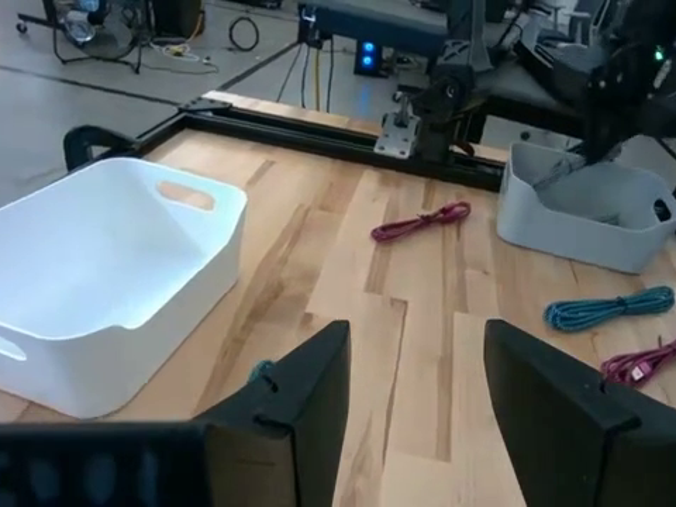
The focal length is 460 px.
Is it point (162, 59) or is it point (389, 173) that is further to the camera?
point (162, 59)

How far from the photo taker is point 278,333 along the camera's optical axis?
1.241ft

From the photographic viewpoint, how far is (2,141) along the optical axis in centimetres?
240.6

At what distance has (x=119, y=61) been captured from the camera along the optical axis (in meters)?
3.543

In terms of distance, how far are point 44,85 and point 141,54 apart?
2.893ft

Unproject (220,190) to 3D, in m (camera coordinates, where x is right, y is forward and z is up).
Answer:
(-0.099, 0.400, 0.054)

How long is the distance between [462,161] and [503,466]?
0.481 m

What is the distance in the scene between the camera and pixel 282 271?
445mm

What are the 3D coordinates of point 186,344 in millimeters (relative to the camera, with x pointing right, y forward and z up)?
(-115, 360, -70)

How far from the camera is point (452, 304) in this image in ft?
1.405

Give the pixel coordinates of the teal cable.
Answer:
[259, 369]

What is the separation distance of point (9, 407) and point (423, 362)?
284mm

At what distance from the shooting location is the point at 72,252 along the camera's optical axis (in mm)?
405

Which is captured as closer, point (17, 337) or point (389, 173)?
point (17, 337)

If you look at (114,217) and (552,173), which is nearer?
(114,217)

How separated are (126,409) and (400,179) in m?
0.452

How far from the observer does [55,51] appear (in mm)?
3508

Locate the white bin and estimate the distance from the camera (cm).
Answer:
(79, 283), 40.0 cm

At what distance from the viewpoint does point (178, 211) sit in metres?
0.430
